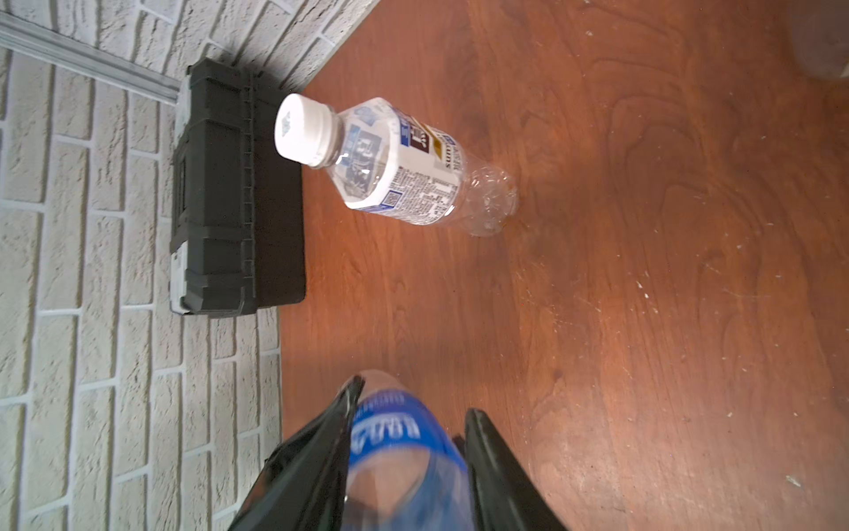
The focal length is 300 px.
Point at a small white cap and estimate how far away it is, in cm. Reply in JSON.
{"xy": [305, 120], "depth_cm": 14.4}
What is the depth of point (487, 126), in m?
0.317
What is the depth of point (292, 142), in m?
0.149
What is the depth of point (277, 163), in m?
0.550
